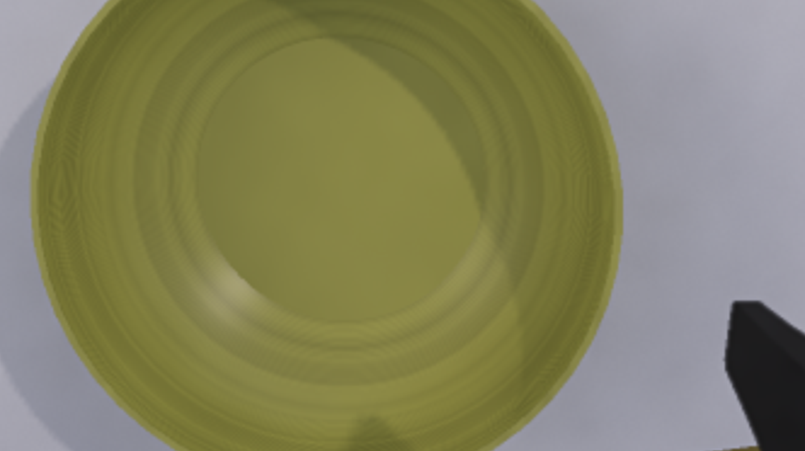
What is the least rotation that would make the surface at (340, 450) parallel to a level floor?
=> 70 deg.
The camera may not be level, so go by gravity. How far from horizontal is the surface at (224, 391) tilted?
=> 55 deg.
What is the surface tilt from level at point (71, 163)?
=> 70 deg.
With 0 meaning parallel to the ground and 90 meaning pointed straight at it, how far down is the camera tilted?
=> 76 deg.
